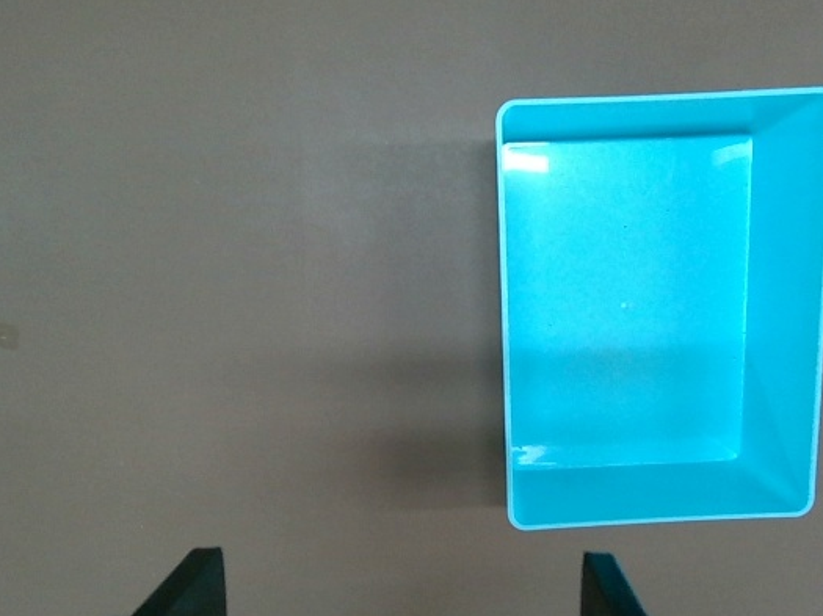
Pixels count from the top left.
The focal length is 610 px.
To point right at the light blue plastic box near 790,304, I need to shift 289 mm right and 56 mm up.
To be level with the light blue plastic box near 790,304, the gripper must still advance 327 mm.
